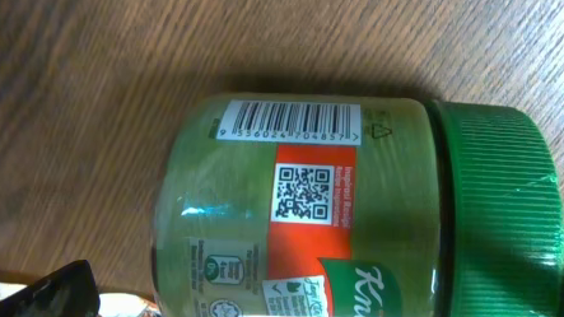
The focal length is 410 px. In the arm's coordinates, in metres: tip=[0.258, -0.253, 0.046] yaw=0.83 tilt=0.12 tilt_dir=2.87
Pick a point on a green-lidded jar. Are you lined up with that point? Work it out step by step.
Green-lidded jar: pixel (360, 210)
Spot straight below the gripper: (315, 282)
Error right in the image: about 0.009 m
Error up in the image: about 0.021 m
Image right, in the arm's axes = (cos(yaw), sin(yaw)) = (cos(0.83), sin(0.83)) = (0.675, 0.738)
Image up, in the arm's axes = (-sin(yaw), cos(yaw)) = (-0.738, 0.675)
Move = error right * image right + error up * image up = 0.009 * (0.675, 0.738) + 0.021 * (-0.738, 0.675) = (-0.009, 0.021) m
Target = tip + move = (0.258, -0.253) + (-0.009, 0.021) = (0.249, -0.232) m
Distance to move = sqrt((-0.009)^2 + 0.021^2) = 0.023 m
Lined up (within 0.02 m)? 0.023 >= 0.02, so no
